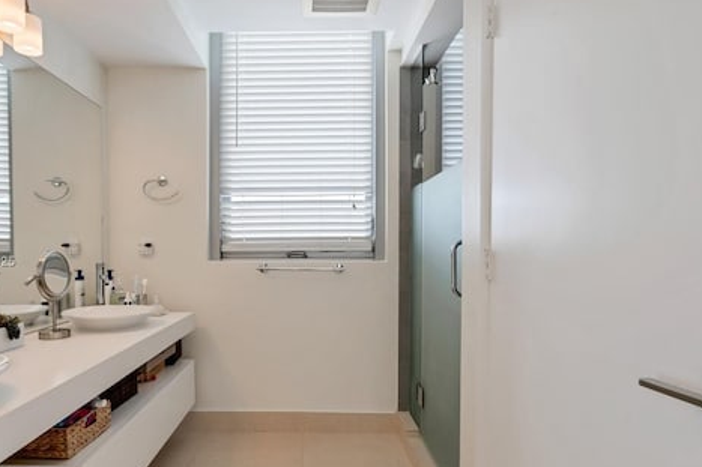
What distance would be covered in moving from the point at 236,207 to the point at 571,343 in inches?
87.5

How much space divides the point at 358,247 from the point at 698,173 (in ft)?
7.29

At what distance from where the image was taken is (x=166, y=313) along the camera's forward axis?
2.46 m

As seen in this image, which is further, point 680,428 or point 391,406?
point 391,406

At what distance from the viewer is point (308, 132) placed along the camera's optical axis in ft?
9.37

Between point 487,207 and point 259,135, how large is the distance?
182 centimetres

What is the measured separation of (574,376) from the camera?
98 cm

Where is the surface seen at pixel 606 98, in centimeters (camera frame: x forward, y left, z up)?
(91, -48, 25)

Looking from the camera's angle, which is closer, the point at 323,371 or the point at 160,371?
the point at 160,371

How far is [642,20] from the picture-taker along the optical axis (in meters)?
0.84

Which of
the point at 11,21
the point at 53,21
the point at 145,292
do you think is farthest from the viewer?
the point at 145,292

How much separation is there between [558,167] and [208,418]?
7.87 ft

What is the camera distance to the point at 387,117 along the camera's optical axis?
111 inches

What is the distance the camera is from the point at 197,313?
2609 millimetres

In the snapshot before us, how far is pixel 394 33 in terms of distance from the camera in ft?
8.70

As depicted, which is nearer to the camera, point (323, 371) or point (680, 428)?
point (680, 428)

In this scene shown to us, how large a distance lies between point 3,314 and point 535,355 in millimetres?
1870

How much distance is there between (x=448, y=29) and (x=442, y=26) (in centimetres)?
3

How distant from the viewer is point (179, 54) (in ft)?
8.22

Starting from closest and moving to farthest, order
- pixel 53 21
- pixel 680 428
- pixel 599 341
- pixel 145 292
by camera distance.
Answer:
pixel 680 428 → pixel 599 341 → pixel 53 21 → pixel 145 292

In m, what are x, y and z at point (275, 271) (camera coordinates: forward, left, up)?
(2.67, 0.47, -0.24)

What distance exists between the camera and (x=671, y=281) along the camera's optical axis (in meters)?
0.75

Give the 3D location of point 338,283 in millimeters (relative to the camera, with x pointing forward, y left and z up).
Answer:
(2713, 86, -312)
